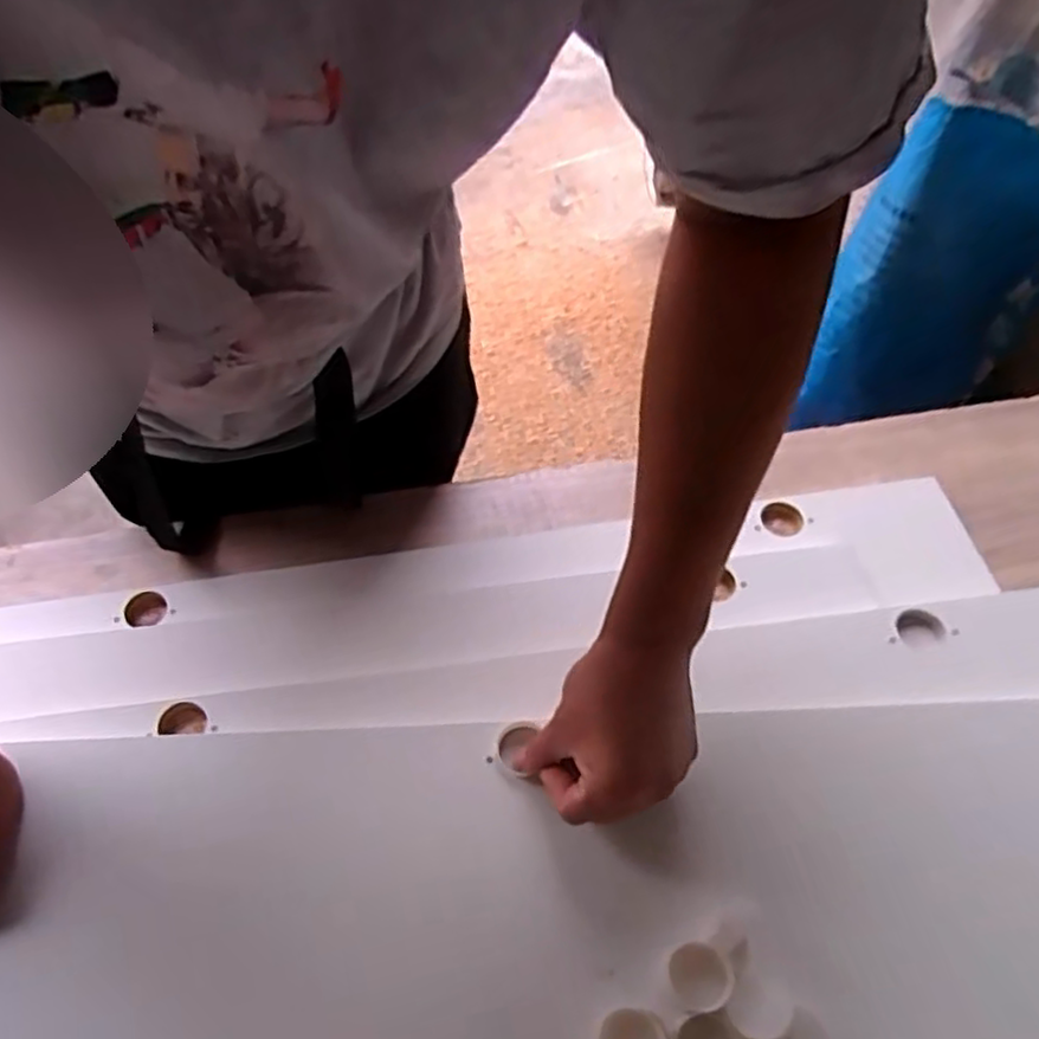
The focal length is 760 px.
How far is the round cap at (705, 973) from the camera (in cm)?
44.1
